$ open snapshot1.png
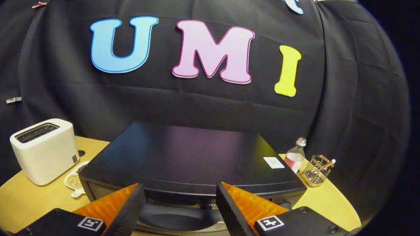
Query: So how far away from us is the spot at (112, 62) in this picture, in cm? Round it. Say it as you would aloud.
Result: Fifty-six centimetres.
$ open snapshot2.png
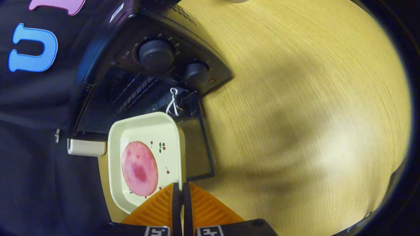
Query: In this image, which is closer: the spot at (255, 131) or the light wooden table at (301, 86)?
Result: The light wooden table at (301, 86).
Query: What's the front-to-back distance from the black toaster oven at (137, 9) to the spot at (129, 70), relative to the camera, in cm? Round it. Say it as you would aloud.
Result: Six centimetres.
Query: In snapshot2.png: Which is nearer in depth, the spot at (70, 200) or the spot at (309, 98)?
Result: The spot at (309, 98).
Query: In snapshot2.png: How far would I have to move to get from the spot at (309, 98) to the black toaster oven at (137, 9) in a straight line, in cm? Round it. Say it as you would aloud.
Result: Twenty-three centimetres.
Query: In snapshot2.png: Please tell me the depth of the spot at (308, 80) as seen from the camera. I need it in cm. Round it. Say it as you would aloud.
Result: Nineteen centimetres.
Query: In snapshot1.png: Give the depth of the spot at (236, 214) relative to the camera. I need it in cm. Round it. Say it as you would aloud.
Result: Nine centimetres.
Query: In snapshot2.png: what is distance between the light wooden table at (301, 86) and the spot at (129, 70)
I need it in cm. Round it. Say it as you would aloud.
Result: Twenty-two centimetres.
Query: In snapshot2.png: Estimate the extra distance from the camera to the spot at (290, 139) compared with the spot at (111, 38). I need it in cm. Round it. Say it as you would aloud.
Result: Eight centimetres.
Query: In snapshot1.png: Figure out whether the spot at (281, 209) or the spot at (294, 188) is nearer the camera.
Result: The spot at (281, 209).
